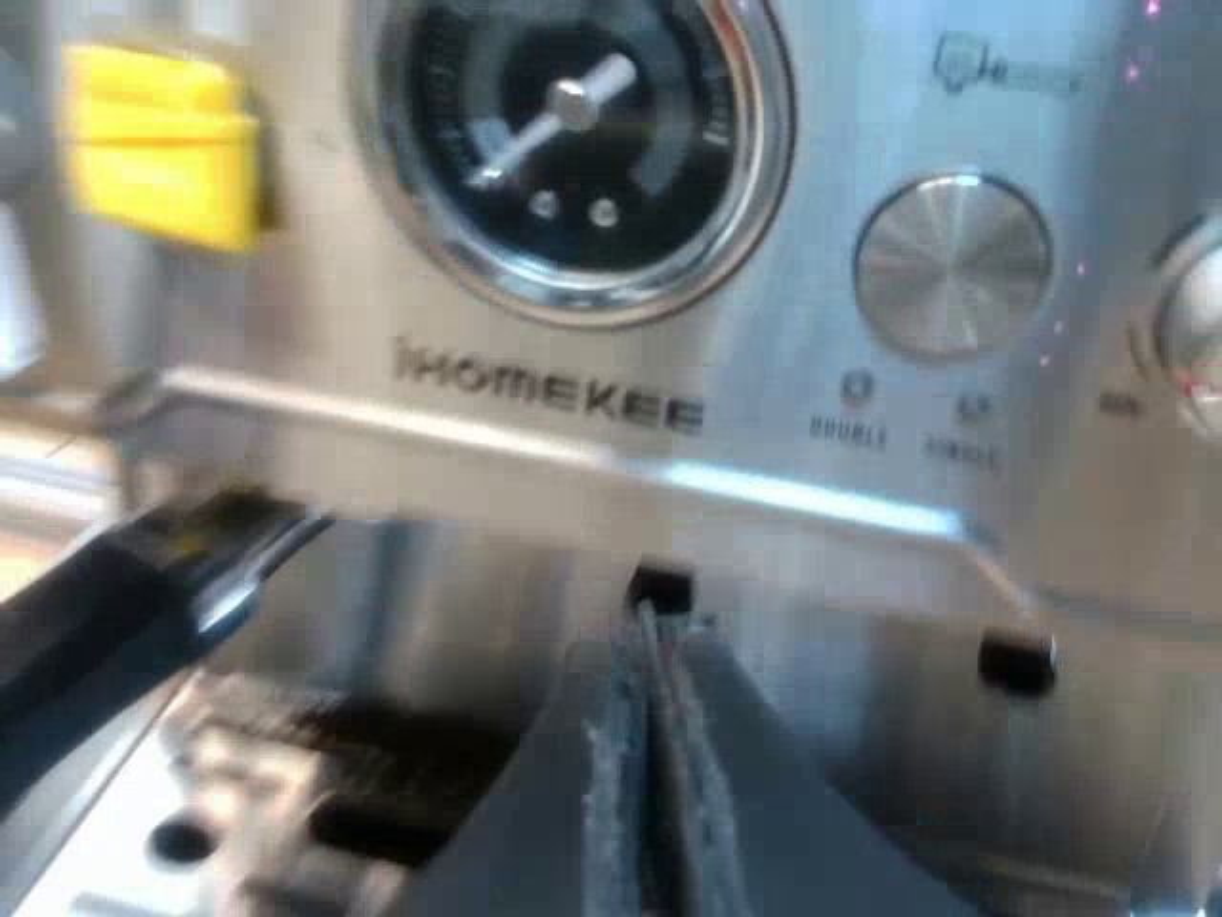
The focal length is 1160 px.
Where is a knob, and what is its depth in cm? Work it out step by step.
Location: (951, 264)
Edges: (854, 269), (1051, 269)
Size in pixels = 1051 - 854 = 197 px
Physical size ~ 2.2 cm
Depth = focal length * physical size / size in pixels = 1160 * 2.2 / 197 = 13.0 cm
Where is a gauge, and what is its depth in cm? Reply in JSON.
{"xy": [573, 115], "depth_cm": 13.3}
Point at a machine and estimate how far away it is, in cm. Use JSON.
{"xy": [573, 411], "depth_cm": 15.4}
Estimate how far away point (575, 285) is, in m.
0.144
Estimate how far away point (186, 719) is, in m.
0.349
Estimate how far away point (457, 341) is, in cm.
15.1
